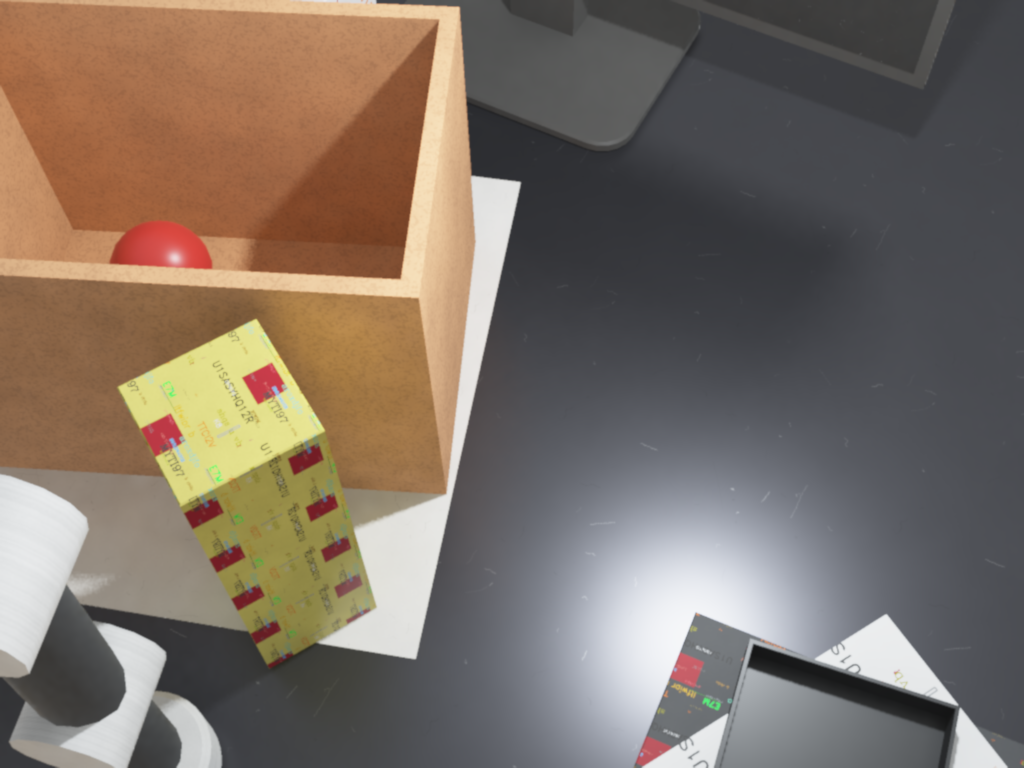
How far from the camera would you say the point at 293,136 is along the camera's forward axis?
832 millimetres

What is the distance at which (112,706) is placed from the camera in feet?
1.973

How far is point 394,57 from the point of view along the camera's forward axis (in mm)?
764

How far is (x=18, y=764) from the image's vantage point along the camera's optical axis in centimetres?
74.6

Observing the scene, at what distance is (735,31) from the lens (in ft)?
3.381

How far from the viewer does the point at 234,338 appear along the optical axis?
2.047 ft

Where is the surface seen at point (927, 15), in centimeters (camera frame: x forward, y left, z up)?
(82.8, -26.4, 23.4)

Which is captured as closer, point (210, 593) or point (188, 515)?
point (188, 515)

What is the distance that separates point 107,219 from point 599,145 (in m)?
0.358

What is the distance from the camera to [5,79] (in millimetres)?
807

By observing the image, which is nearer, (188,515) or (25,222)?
(188,515)

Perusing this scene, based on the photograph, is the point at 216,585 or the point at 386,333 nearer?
the point at 386,333

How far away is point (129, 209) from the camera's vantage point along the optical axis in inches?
35.90

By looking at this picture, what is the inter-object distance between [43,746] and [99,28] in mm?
410

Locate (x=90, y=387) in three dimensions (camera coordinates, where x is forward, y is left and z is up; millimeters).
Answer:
(743, 240, -2)

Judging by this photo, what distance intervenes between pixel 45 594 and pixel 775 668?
0.395 m

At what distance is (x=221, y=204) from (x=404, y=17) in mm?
229

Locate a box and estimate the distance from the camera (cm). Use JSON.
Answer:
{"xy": [256, 488], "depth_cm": 60.4}
